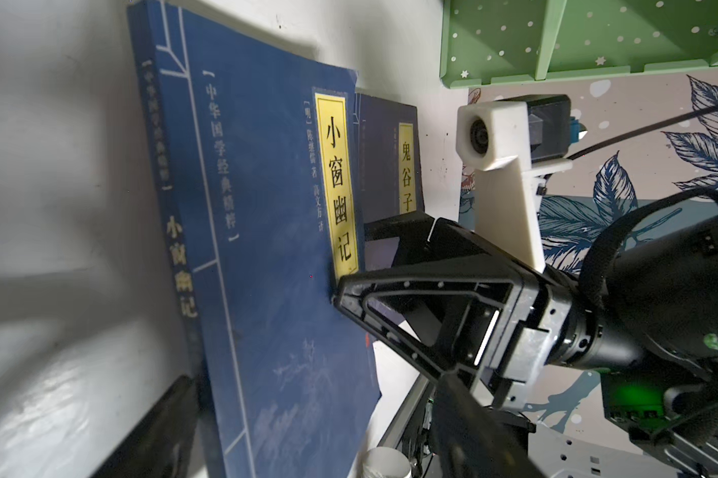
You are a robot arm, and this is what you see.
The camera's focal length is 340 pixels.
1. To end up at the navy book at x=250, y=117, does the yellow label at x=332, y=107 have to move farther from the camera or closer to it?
closer
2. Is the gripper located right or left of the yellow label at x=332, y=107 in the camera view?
left
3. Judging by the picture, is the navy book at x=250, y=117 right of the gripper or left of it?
left
